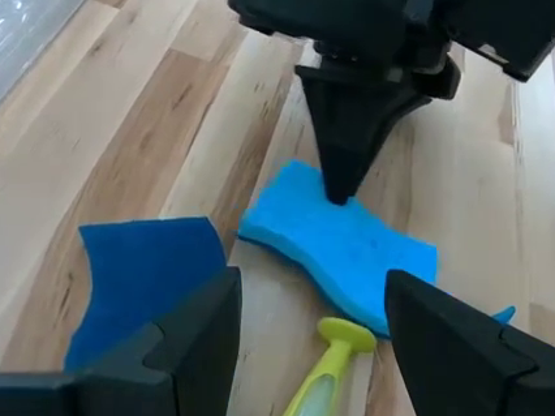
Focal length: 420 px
<question>Vertical offset of the yellow-green dish brush at column 318, row 390 w.r.t. gripper axis, end-effector frame. Tell me briefly.</question>
<answer>Jog 8.9 cm down.</answer>
<question>Teleop check — nudging the hand 20 cm forward, would it still be short of the darker blue sponge at column 145, row 273? Return a boolean.</question>
<answer>False</answer>
<question>For this frame, decide whether the end effector is aligned with the darker blue sponge at column 145, row 273 to within 5 cm. Return a boolean.</question>
<answer>False</answer>
